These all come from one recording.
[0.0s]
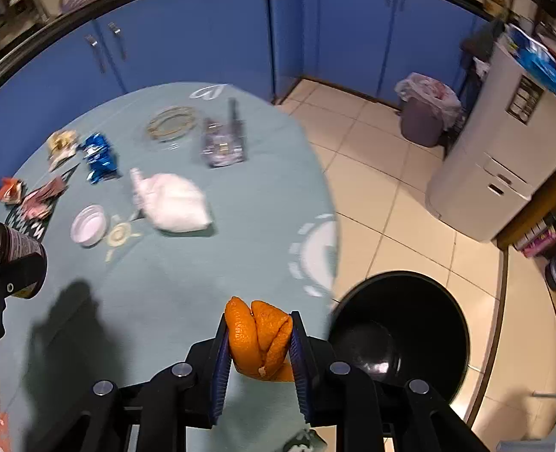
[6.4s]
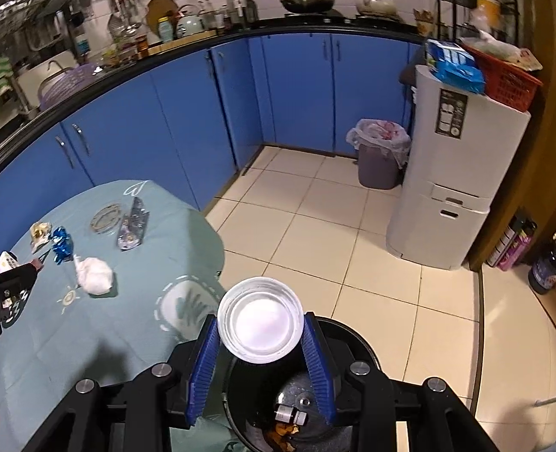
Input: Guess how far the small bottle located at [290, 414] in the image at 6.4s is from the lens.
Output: 427 mm
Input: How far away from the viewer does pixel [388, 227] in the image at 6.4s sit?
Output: 1066 mm
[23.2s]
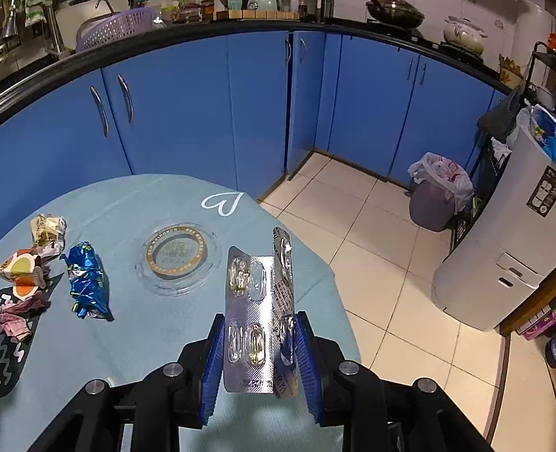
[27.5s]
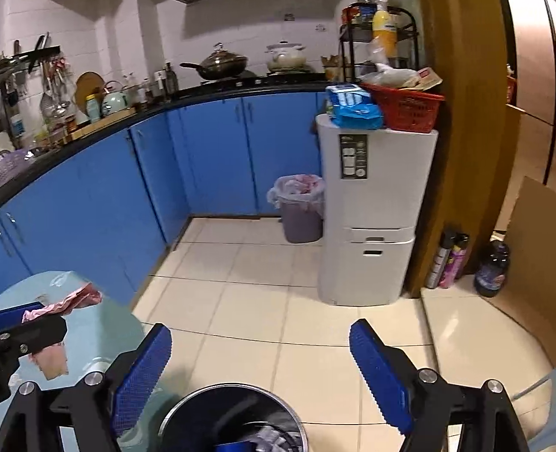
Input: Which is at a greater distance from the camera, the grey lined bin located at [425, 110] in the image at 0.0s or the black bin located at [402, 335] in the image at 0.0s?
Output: the grey lined bin
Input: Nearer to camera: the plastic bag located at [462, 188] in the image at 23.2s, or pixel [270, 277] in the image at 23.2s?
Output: pixel [270, 277] in the image at 23.2s
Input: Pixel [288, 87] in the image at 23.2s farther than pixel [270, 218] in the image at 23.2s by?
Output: 704 mm
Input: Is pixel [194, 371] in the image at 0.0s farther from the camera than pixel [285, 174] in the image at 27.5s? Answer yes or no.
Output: no
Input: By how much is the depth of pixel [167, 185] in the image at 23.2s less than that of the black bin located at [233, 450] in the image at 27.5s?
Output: 55 mm
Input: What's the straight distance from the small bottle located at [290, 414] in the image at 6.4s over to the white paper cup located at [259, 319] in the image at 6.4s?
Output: 453 mm
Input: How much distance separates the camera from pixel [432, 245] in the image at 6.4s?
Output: 870 mm
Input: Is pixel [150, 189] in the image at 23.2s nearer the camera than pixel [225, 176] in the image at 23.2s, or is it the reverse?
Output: pixel [150, 189] in the image at 23.2s
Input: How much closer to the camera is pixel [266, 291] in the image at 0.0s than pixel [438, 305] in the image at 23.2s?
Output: 680 mm
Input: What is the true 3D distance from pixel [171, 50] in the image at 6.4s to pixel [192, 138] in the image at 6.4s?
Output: 399 mm
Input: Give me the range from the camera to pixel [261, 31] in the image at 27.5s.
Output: 1436 mm
